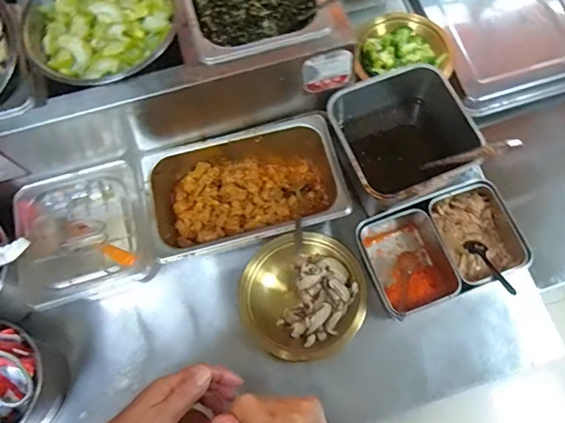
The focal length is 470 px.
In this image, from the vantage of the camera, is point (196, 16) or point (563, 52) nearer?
point (196, 16)

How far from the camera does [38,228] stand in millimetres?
662

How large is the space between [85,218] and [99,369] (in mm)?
212

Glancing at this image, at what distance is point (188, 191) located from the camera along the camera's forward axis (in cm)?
70.1

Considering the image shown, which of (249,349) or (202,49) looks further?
(249,349)

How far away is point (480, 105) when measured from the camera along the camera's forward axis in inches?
30.56

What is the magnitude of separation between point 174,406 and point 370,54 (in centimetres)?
61.1

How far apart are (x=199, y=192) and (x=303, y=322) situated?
23.8cm

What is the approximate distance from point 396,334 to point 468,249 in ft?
0.540

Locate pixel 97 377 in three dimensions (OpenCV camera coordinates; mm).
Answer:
(-248, 228, 687)

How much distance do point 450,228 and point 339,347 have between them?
0.235 meters

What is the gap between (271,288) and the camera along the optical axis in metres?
0.674

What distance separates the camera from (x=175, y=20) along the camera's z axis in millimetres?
590

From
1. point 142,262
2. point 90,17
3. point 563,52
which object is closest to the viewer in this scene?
point 90,17

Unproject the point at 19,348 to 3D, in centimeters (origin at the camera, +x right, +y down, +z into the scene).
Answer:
(-30.8, 16.4, 61.0)

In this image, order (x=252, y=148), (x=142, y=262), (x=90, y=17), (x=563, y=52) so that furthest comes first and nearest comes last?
1. (x=563, y=52)
2. (x=252, y=148)
3. (x=142, y=262)
4. (x=90, y=17)

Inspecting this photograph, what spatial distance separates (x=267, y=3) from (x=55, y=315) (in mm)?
522

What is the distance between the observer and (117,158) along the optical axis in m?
0.676

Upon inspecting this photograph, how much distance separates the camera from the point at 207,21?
0.621 meters

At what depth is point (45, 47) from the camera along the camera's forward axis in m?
0.594

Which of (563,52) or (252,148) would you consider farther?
(563,52)

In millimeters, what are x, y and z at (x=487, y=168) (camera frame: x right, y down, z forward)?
(358, -76, 780)

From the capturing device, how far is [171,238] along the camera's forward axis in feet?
2.261
